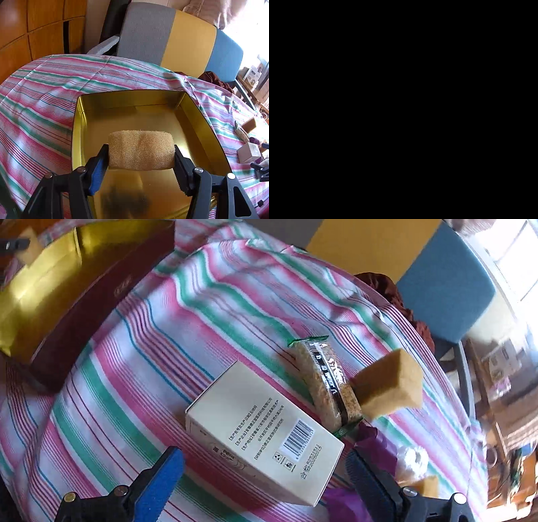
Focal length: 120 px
> Distance of the open gold tin box located at <197, 119> from the lens? Use centimetres. Number only.
26.1
> Does the gap between the lens and the surface at <210, 86> exceed 20 cm? Return a boolean.
true
> Is the surface at <84, 122> or the tan sponge located at <141, 149> the nearer one?
tan sponge located at <141, 149>
> the depth at the surface at <150, 106>? Use centimetres. Number only.
31.4
